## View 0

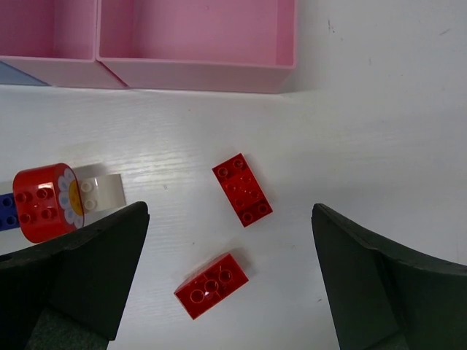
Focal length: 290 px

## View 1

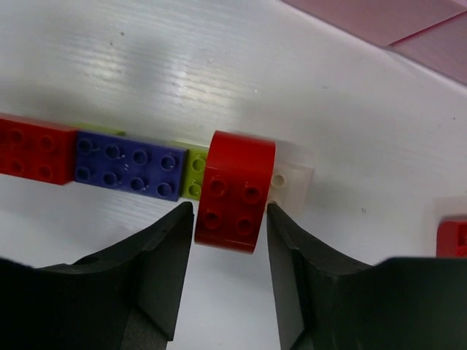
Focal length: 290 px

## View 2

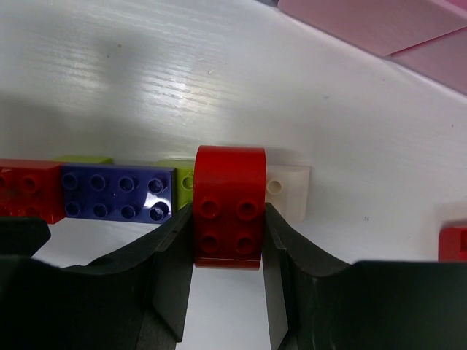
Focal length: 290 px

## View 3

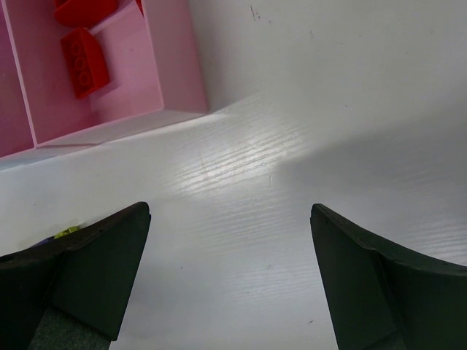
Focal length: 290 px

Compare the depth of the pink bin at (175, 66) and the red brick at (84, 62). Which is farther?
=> The red brick
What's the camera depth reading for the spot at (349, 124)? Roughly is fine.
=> 226 millimetres
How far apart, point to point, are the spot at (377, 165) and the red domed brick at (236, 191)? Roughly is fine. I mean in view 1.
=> 106 millimetres
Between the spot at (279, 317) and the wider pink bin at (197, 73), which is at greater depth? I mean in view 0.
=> The spot at (279, 317)
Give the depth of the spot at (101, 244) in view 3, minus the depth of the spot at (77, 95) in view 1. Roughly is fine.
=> -84 millimetres
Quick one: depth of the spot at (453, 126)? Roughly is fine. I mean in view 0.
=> 299 millimetres
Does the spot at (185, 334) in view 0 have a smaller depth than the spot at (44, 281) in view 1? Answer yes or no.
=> No
